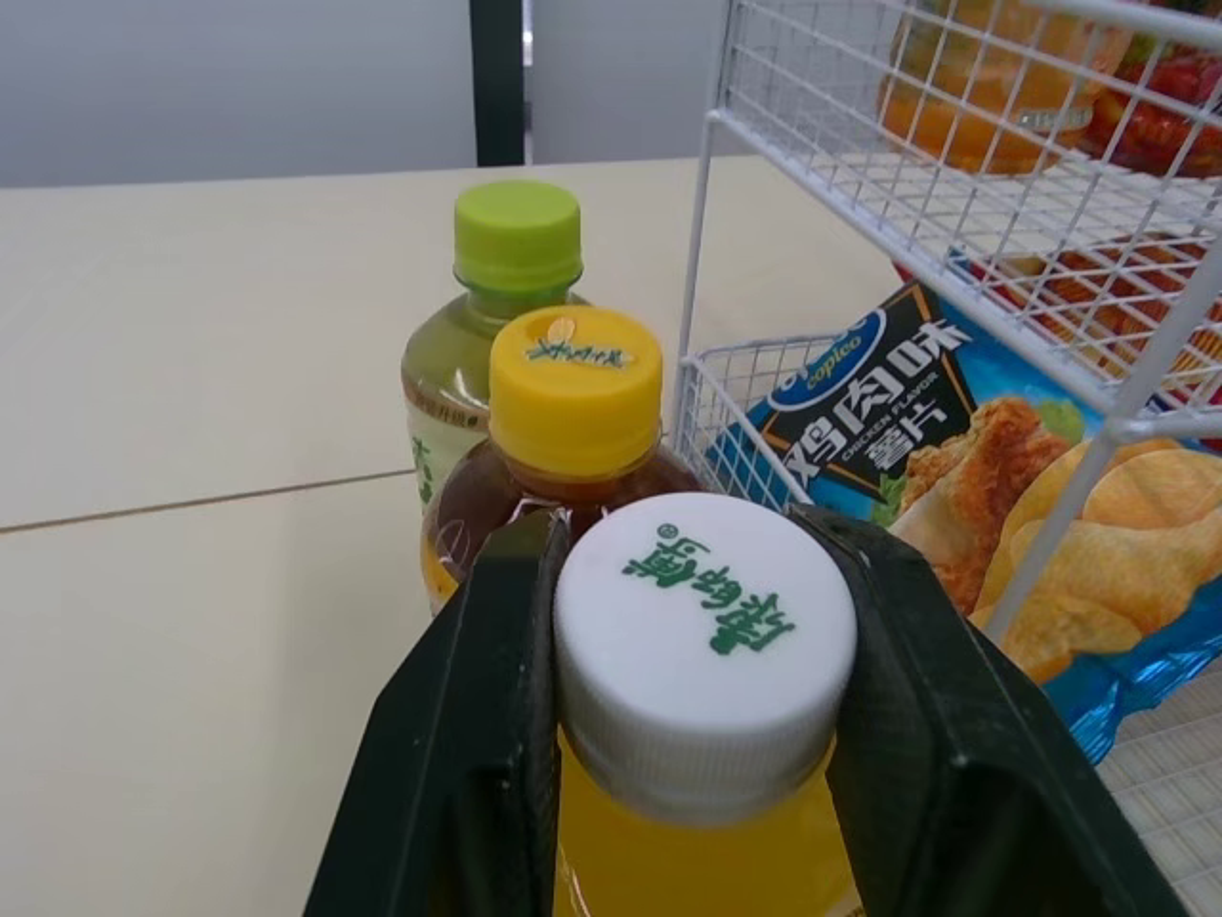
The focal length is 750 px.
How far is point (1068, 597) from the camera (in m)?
0.178
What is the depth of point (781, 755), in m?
0.070
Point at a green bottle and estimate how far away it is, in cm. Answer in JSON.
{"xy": [516, 228], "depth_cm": 15.1}
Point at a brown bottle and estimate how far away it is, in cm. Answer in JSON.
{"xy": [575, 371], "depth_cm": 11.3}
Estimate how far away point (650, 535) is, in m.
0.086
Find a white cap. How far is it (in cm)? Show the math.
Location: (707, 621)
Edge pixels: (705, 493), (705, 824)
Apparent size = 824 - 493 = 331 px
Physical size ≈ 3.6 cm
Depth = focal length × physical size / apparent size = 750 × 3.6 / 331 = 8.2 cm
